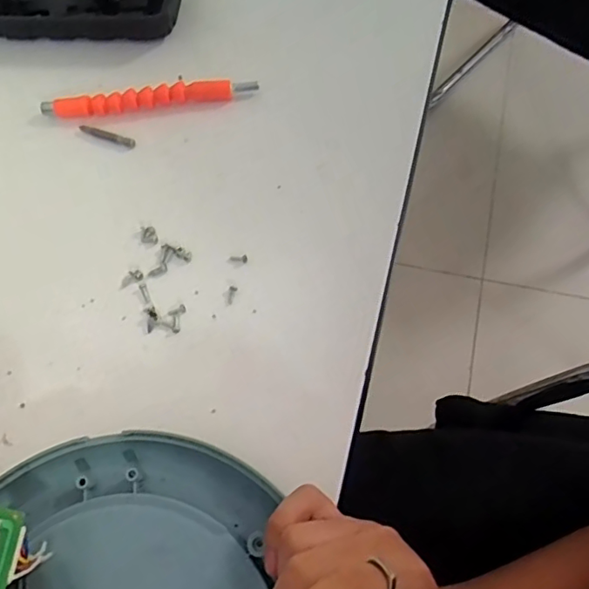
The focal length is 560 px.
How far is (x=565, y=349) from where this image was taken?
1.069 meters

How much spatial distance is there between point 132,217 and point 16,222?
87 mm

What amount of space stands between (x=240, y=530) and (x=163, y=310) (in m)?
0.146

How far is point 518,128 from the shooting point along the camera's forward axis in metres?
1.132

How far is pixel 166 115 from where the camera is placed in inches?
16.90

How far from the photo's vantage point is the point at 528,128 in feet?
3.610

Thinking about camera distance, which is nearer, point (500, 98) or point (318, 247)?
point (318, 247)

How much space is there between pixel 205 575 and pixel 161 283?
18.3 centimetres

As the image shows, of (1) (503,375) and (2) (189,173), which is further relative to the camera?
(1) (503,375)

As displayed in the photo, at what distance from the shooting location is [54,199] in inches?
16.23

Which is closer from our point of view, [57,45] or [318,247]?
[318,247]

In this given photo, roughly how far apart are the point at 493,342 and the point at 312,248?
0.812 m

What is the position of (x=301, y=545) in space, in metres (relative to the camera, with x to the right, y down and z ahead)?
(0.003, 0.116, 0.257)

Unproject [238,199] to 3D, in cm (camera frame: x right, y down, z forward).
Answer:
(-4.0, -6.8, 39.9)

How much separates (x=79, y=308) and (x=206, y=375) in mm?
100

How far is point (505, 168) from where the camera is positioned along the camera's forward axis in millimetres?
1203

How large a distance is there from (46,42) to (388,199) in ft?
1.048

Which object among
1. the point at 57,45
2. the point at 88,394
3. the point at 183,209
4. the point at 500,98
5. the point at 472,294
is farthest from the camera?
the point at 500,98

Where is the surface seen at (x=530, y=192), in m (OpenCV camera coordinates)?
(0.516, -0.222, 1.221)

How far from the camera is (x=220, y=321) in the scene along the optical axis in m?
0.366

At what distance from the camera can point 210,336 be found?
363mm

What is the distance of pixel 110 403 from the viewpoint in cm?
35.4

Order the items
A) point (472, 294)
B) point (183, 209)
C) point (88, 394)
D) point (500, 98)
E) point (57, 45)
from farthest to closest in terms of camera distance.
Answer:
point (500, 98) → point (472, 294) → point (57, 45) → point (183, 209) → point (88, 394)
